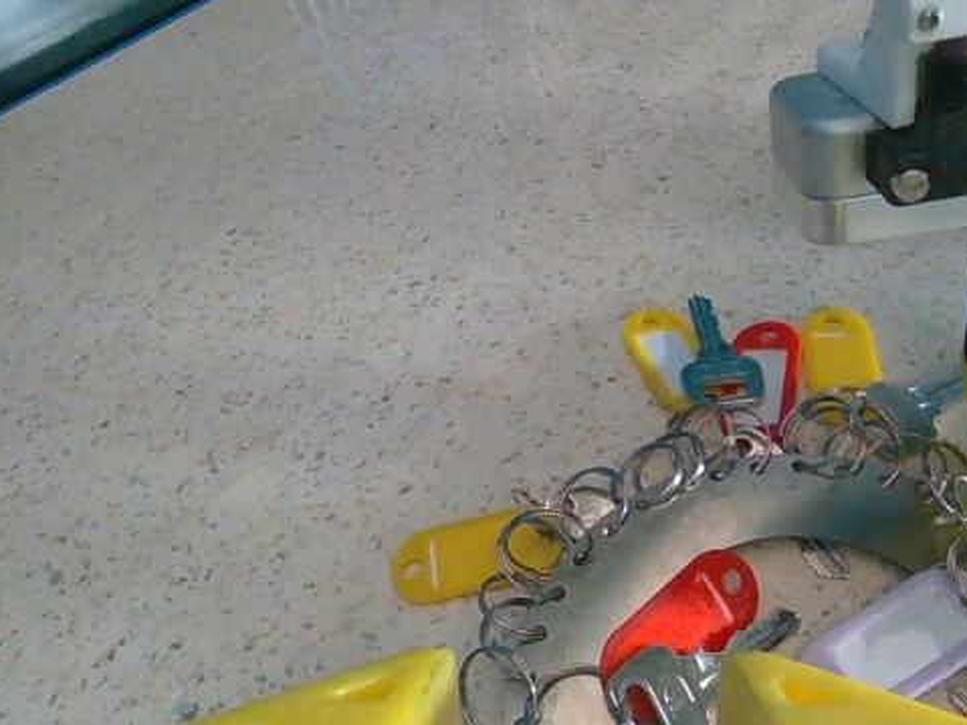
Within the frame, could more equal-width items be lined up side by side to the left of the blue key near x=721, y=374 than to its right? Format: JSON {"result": "yes"}
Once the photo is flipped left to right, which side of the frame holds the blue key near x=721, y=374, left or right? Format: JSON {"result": "left"}
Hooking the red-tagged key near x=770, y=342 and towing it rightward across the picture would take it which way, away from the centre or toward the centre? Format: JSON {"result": "away from the centre"}
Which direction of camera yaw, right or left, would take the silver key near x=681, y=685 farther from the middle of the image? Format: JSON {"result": "left"}
